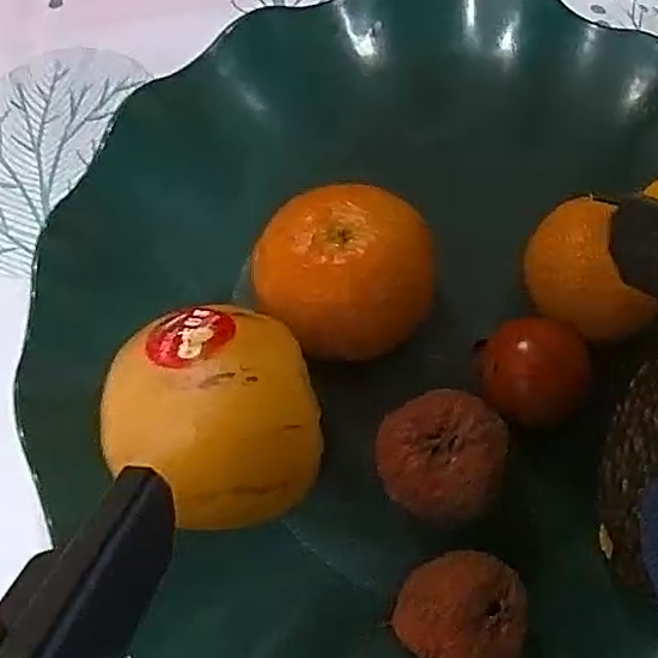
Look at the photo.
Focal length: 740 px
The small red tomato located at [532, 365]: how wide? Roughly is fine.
1 inch
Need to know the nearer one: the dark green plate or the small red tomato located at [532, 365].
The small red tomato
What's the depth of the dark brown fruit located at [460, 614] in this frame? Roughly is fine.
6 inches
